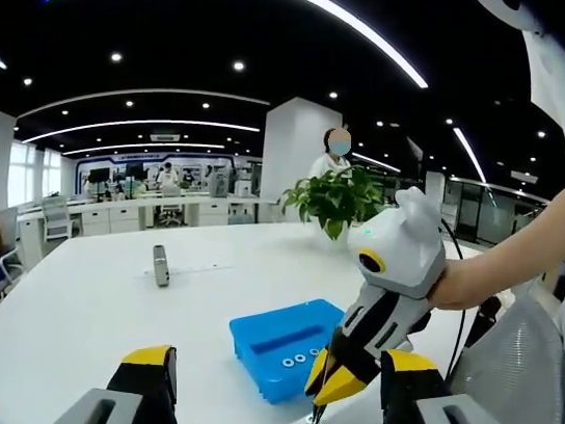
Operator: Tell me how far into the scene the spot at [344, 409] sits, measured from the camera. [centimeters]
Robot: The range from the camera to the spot at [344, 409] is 16 cm.
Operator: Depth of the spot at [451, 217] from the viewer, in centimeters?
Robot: In this image, the depth of the spot at [451, 217] is roughly 395 cm.
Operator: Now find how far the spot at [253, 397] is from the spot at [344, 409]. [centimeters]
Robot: A straight line from the spot at [344, 409] to the spot at [253, 397] would be 11 cm long.
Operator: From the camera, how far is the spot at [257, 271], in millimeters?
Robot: The spot at [257, 271] lies at roughly 567 mm from the camera.
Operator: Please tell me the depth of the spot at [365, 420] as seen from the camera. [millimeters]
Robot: The range from the camera to the spot at [365, 420] is 144 mm.
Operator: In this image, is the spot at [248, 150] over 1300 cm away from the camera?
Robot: no
